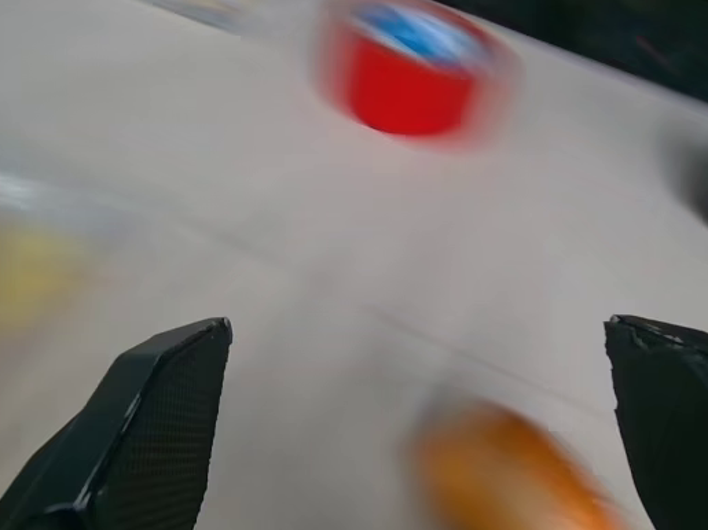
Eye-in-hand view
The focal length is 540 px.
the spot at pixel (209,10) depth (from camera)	15.8 inches.
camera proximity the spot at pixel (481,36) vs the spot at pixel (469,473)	The spot at pixel (469,473).
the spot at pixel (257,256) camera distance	9.4 inches.
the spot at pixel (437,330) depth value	9.0 inches.
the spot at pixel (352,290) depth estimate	9.3 inches.
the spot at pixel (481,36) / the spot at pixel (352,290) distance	9.2 inches.
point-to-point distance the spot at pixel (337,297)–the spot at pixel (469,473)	4.0 inches.
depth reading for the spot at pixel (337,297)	9.1 inches.
